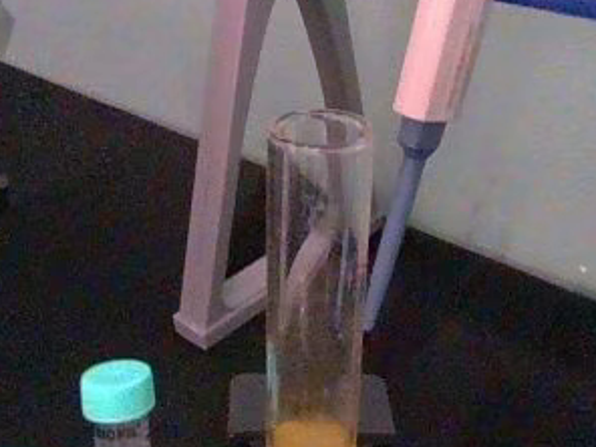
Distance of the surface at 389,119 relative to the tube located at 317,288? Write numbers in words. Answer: forty centimetres
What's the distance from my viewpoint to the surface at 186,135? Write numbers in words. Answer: sixty-six centimetres
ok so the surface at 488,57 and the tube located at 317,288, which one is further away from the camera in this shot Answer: the surface at 488,57
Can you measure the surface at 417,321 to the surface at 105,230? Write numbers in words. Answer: twenty-two centimetres
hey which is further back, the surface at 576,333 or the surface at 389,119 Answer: the surface at 389,119
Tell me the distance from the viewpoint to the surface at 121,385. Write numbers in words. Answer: twenty-three centimetres
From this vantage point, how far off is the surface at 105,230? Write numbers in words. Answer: fifty-four centimetres
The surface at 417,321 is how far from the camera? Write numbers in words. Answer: forty-five centimetres
